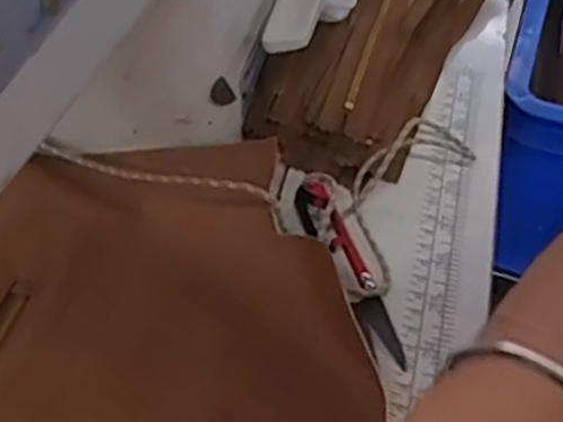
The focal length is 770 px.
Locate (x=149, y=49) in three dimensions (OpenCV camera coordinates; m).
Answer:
(-0.058, -0.071, 0.338)

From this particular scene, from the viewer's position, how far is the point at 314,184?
39.7 cm

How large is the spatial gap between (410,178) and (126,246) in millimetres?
156

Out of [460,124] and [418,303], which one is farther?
[460,124]

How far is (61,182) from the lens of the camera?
39.7 centimetres

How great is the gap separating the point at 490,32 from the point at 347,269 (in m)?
0.22

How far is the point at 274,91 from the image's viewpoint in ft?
1.41

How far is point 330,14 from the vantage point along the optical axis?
1.507ft

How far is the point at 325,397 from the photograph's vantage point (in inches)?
12.59

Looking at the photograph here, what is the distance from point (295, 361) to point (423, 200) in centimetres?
12.4

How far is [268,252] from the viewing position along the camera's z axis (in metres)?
0.35

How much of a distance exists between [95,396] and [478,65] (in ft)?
0.98

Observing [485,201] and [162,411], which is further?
[485,201]

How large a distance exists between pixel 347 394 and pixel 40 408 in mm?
125

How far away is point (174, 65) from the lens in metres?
0.35

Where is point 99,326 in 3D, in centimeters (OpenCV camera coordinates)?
(-8.1, 5.1, 34.2)

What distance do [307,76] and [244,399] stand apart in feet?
0.64

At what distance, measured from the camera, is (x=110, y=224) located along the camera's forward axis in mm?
382

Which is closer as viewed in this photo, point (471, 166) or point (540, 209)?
point (471, 166)

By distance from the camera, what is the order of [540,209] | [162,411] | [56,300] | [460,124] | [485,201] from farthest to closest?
[540,209] → [460,124] → [485,201] → [56,300] → [162,411]

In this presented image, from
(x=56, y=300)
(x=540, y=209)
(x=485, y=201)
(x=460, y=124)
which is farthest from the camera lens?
(x=540, y=209)

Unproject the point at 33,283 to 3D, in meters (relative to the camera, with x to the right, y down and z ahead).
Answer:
(-0.116, 0.034, 0.360)

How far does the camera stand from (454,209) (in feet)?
1.32
